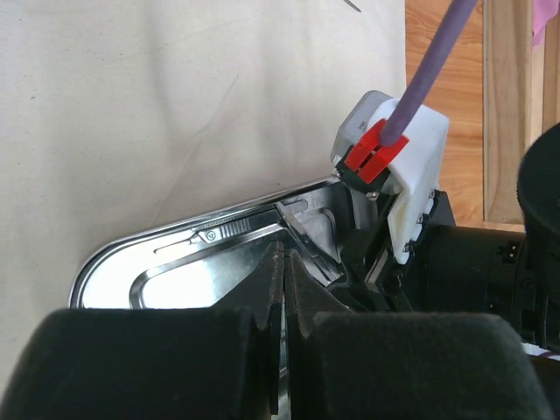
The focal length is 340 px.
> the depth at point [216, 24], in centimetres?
Around 22.1cm.
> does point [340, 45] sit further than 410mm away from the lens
No.
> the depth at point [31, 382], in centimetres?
Around 3.0cm.
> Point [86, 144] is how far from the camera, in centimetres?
Around 18.1cm.
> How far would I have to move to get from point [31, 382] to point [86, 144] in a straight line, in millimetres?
Around 181mm.
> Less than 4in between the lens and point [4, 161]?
No.
